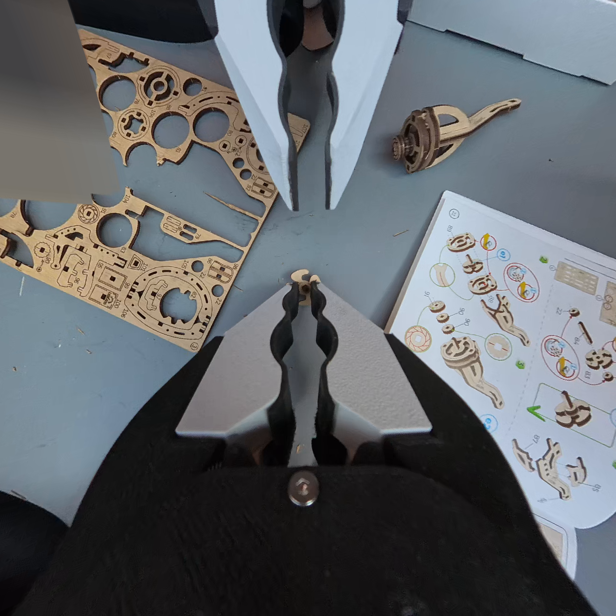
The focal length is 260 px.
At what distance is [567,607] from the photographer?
40 millimetres

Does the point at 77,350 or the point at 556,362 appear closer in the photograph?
the point at 556,362

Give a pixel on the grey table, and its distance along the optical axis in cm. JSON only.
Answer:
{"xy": [350, 240], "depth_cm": 16.5}

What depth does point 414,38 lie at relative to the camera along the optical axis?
174mm

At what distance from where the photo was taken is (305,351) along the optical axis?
161 millimetres

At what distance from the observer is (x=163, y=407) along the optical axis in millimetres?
70

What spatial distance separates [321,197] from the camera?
0.552ft

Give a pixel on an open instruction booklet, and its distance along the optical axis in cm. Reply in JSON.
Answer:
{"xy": [500, 333], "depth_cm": 14.5}

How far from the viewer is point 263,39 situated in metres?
0.092

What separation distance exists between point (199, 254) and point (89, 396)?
113 millimetres

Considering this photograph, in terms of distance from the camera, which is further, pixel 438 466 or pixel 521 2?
pixel 521 2

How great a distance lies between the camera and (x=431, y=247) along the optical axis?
0.156 m

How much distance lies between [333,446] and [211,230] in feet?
0.508

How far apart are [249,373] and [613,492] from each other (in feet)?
0.642

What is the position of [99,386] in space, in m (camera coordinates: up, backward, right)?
(-0.050, -0.164, -0.132)

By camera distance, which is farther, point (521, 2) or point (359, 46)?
point (521, 2)

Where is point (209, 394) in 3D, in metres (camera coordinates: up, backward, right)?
(-0.025, -0.073, -0.028)

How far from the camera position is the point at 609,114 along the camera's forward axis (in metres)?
0.164

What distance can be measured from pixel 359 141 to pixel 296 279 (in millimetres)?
81
